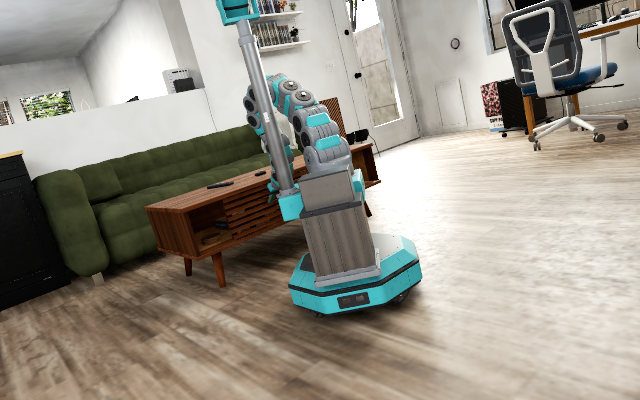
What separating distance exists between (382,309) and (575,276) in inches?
23.66

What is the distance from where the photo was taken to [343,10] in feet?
16.61

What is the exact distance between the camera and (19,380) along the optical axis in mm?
1687

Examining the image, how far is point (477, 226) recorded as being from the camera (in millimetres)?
2065

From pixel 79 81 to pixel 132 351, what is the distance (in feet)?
28.08

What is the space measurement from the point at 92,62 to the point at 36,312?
7.04 m

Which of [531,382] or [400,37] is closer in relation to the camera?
[531,382]

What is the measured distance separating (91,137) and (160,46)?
2.82 meters

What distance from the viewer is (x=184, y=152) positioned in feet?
12.00

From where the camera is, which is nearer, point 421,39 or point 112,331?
point 112,331

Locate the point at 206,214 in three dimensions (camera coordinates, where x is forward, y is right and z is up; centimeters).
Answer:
(254.1, -63.0, -8.0)

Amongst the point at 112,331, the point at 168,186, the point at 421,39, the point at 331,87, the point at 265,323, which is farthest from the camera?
the point at 421,39

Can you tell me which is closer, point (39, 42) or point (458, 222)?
point (458, 222)

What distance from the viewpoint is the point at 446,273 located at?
1660 millimetres

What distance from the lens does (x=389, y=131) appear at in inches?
217.01

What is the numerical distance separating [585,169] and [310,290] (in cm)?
186.5

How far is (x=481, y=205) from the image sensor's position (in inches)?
92.89

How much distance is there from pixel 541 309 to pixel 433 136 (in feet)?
14.95

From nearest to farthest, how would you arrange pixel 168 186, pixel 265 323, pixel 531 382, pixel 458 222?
pixel 531 382 < pixel 265 323 < pixel 458 222 < pixel 168 186

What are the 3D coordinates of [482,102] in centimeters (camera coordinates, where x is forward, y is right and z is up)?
(512.7, 182.0, 109.2)

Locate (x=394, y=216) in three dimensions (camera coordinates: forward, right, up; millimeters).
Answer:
(2569, 418, -93)

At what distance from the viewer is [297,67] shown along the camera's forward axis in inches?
184.23

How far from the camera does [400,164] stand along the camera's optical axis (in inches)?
166.40
